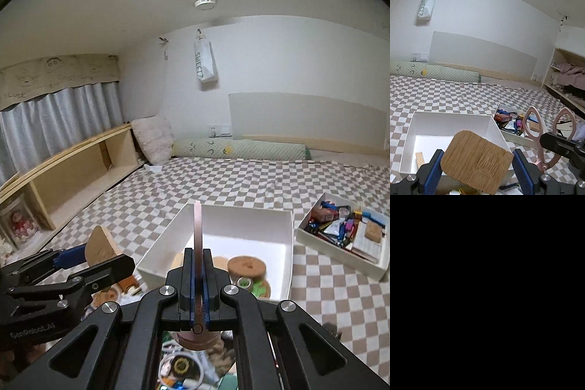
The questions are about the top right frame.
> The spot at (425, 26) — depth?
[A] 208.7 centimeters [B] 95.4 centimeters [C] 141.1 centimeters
B
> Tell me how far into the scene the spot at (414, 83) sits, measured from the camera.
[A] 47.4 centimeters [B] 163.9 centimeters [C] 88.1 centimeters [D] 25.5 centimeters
C
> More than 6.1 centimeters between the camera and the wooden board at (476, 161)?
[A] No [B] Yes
B
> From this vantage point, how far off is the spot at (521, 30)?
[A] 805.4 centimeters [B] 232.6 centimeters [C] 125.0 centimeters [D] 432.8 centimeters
C
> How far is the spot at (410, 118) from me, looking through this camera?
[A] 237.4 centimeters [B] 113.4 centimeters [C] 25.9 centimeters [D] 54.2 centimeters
D
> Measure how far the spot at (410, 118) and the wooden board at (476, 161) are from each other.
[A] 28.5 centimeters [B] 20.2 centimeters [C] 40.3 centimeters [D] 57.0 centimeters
D
